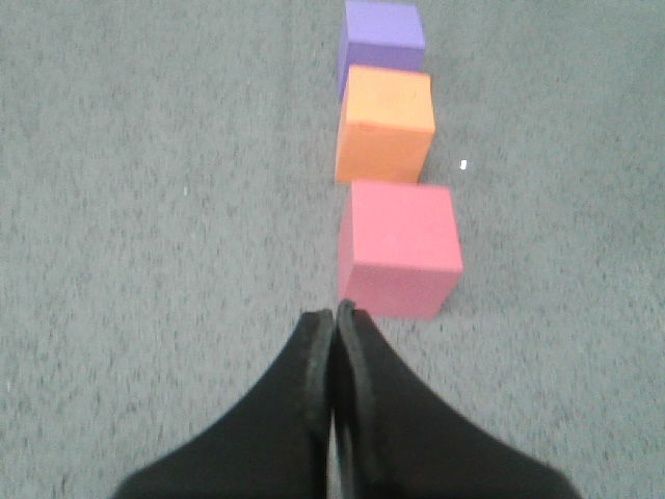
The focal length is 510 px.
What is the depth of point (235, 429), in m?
0.070
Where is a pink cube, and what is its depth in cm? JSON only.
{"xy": [400, 254], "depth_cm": 27.0}
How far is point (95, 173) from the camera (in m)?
0.356
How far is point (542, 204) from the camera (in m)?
0.388
